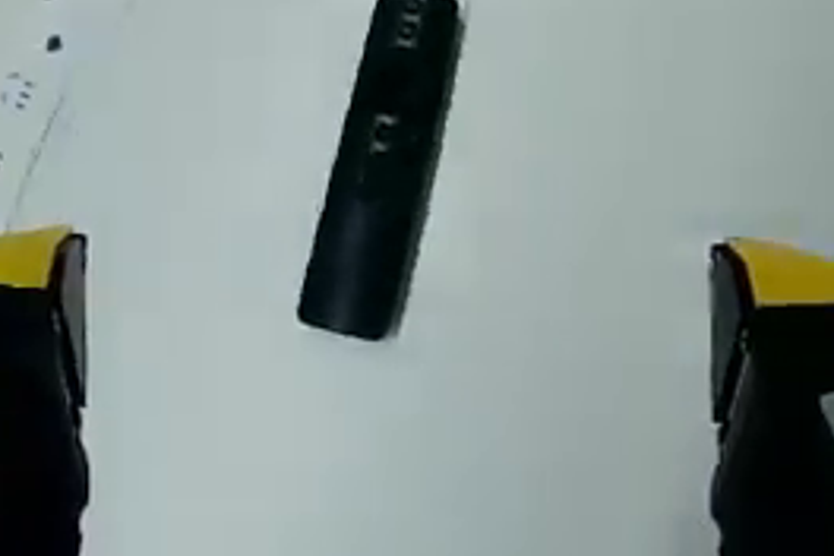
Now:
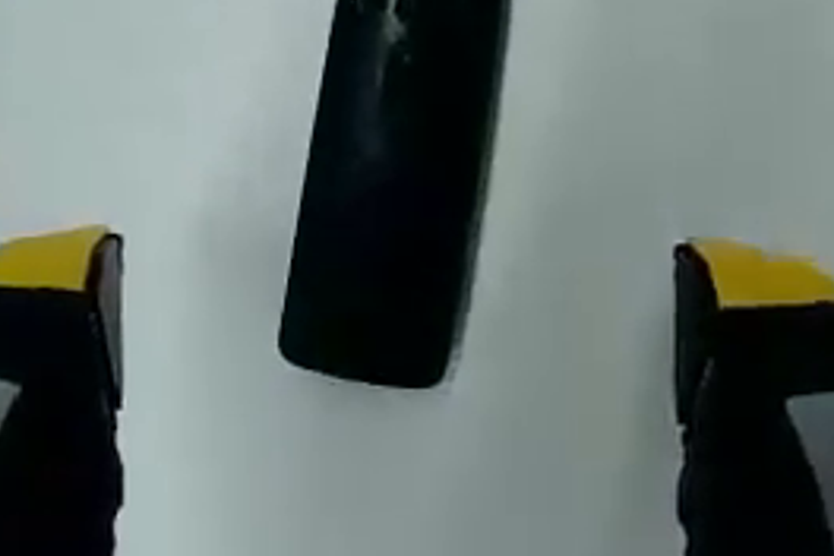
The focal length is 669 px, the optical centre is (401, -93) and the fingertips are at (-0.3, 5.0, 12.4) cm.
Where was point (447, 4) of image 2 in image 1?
[404, 137]
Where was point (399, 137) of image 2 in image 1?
[371, 210]
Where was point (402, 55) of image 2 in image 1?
[377, 161]
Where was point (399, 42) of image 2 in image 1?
[376, 154]
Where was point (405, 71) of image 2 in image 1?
[377, 171]
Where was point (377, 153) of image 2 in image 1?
[359, 213]
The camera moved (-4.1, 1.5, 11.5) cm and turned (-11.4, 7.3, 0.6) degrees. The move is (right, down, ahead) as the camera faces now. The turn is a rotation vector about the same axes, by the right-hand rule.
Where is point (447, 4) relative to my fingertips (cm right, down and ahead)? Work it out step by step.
Same point in image 1: (404, 137)
Lens distortion: small
Corrected for the turn = (404, 137) rotated by (11.4, -7.3, -0.6) degrees = (322, -3)
Shift in x = 322 - 447 = -125 px
Pixels from centre = 322 - 401 = -79 px
Depth = (focal length · move right - pixels from centre · move ahead) / shift = (669 · (-4.1) - (-79) · 11.5) / (-125) = (-2742.9 - (-908.5)) / (-125) = -1834.4 / (-125) = 14.7 cm
Right of the camera = (x - centre x) · depth / focal length = (447 - 401) · 14.7 / 669 = 1.0 cm
Down from the camera = (y - centre y) · depth / focal length = (4 - (-93)) · 14.7 / 669 = 2.1 cm
Offset = (right, down, depth) - fingertips = (1.0, 2.1, 14.7) - (-0.3, 5.0, 12.4) = (1.3, -2.9, 2.3) cm
Between the fingers? no
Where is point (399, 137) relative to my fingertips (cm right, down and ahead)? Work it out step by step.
Same point in image 1: (371, 210)
Lens distortion: large, but it has little effect on this depth
Corrected for the turn = (371, 210) rotated by (11.4, -7.3, -0.6) degrees = (292, 64)
Shift in x = 292 - 399 = -107 px
Pixels from centre = 292 - 401 = -109 px
Depth = (focal length · move right - pixels from centre · move ahead) / shift = (669 · (-4.1) - (-109) · 11.5) / (-107) = (-2742.9 - (-1253.5)) / (-107) = -1489.4 / (-107) = 13.9 cm
Right of the camera ≈ -0.1 cm
Down from the camera ≈ 5.0 cm
Offset = (right, down, depth) - fingertips = (-0.1, 5.0, 13.9) - (-0.3, 5.0, 12.4) = (0.2, 0.0, 1.5) cm
Between the fingers? maybe
